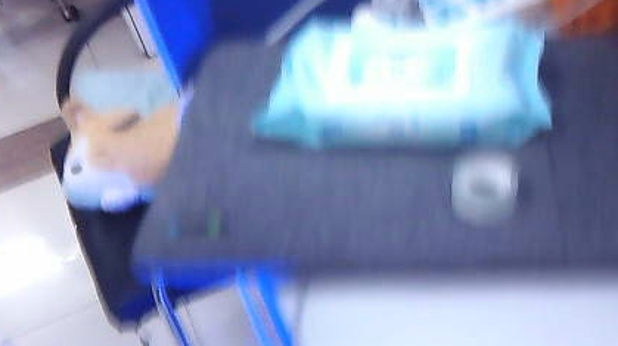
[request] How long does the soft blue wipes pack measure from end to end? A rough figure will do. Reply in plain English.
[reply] The overall length of the soft blue wipes pack works out to 216 millimeters.
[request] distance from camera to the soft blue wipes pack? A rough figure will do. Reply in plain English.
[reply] In this image, the depth of the soft blue wipes pack is roughly 542 millimeters.
